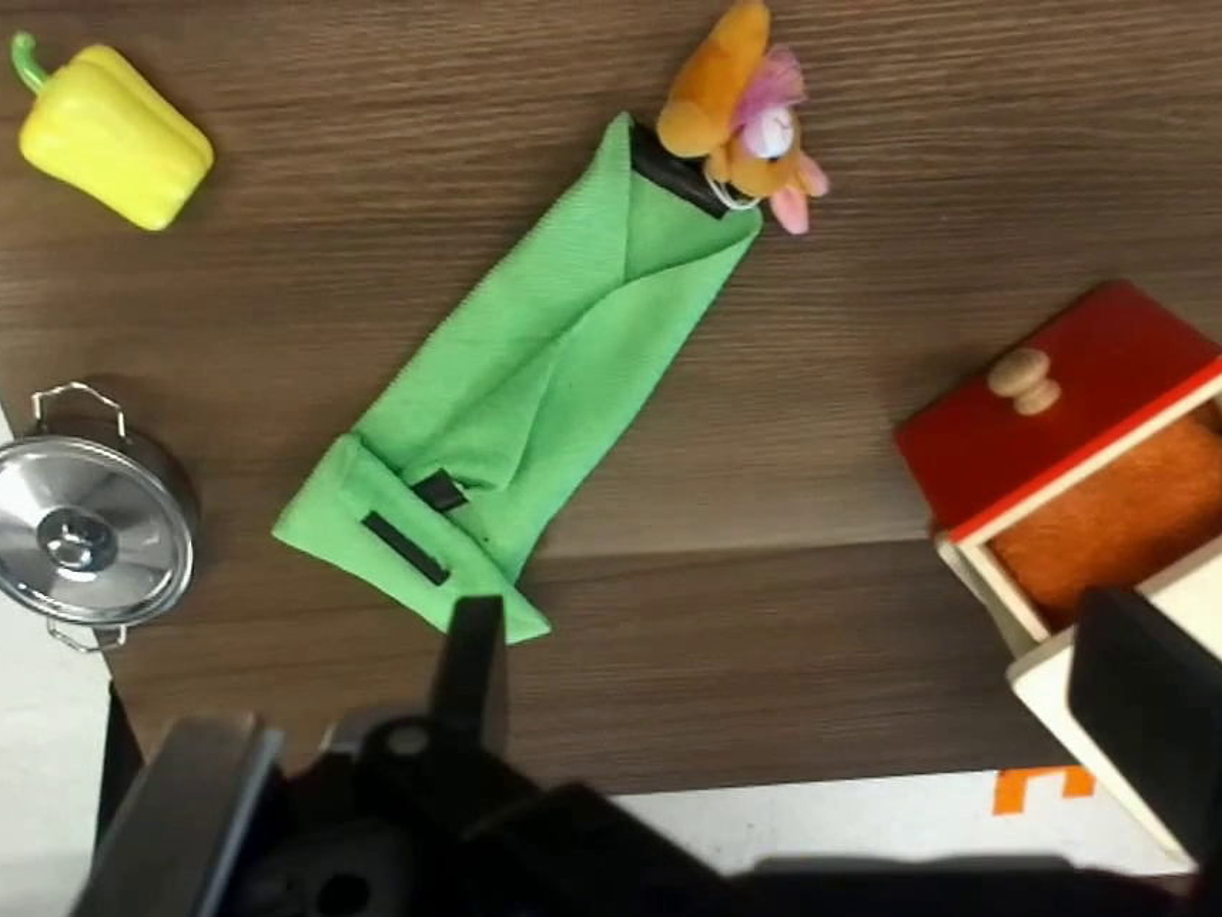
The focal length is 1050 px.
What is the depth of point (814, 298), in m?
0.44
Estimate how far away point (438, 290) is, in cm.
43.6
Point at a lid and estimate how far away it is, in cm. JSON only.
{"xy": [76, 525], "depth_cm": 45.4}
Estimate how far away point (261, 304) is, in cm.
43.8
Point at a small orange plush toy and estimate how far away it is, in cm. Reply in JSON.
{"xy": [727, 123], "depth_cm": 37.3}
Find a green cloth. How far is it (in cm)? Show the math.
Position in the image: (506, 408)
Opposite edges: (395, 598), (684, 202)
Size in pixels = √((684 - 395)² + (598 - 202)²) = 490 px
True size ≈ 22.1 cm
Depth = focal length · true size / size in pixels = 1050 · 22.1 / 490 = 47.4 cm
